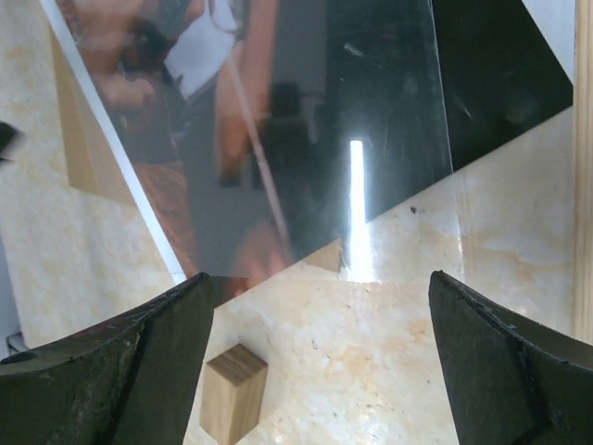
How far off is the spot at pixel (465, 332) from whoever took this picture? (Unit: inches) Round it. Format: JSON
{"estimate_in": 4}
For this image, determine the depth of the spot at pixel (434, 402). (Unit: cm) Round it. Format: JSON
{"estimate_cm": 20}
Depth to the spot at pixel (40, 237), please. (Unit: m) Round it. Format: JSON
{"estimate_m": 0.48}
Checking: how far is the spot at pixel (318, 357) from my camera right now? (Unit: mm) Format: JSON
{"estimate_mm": 245}
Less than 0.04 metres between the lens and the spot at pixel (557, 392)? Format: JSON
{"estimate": false}
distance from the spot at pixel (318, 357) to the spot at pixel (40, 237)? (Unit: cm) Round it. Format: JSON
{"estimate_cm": 39}
